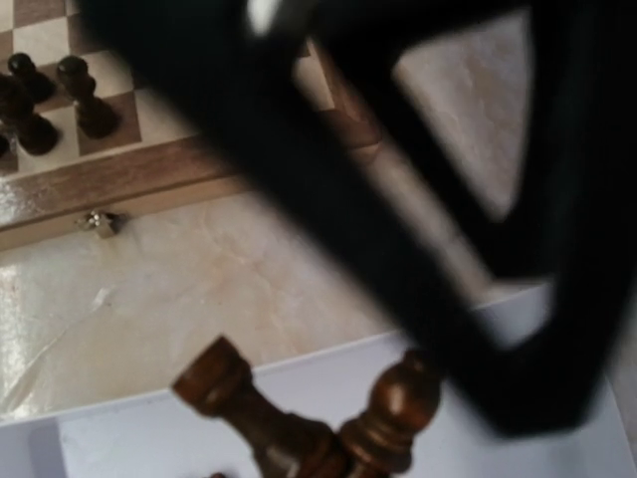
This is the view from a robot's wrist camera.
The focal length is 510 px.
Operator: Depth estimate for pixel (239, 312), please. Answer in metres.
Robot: Roughly 0.236 metres.
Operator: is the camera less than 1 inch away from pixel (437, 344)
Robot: No.
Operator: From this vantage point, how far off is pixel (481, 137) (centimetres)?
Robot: Roughly 28.2 centimetres.
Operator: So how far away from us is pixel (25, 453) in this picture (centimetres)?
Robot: Roughly 20.2 centimetres.
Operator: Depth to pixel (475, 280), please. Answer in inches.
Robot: Roughly 10.0 inches.
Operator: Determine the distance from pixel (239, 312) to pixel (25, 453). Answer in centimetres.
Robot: Roughly 12.0 centimetres.
